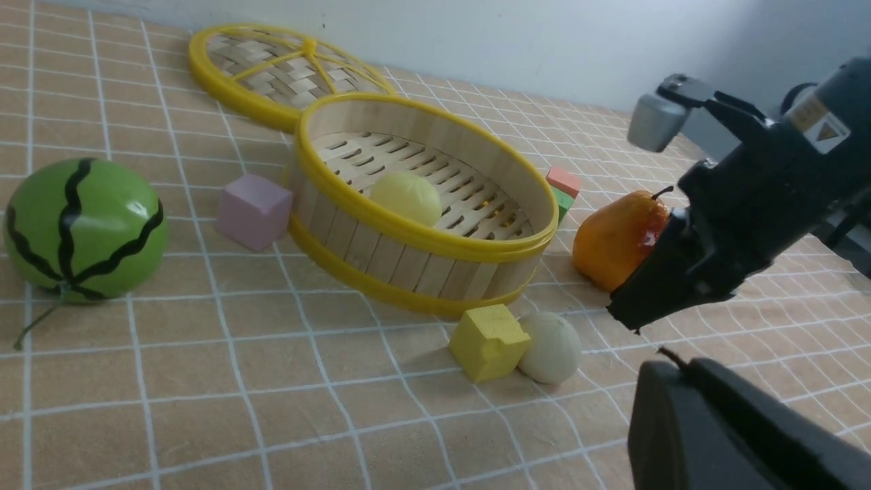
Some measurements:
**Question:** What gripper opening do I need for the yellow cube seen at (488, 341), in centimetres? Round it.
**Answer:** Around 5 cm across.

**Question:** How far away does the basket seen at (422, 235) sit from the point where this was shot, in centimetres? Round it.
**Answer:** Looks like 40 cm.

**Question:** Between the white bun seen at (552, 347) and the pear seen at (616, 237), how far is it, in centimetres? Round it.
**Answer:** My estimate is 16 cm.

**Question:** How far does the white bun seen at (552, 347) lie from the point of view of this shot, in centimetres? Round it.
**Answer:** Somewhere near 40 cm.

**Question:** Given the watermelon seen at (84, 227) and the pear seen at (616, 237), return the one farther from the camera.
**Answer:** Looks like the pear.

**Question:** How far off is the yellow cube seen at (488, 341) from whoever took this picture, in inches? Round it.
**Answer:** Roughly 15 in.

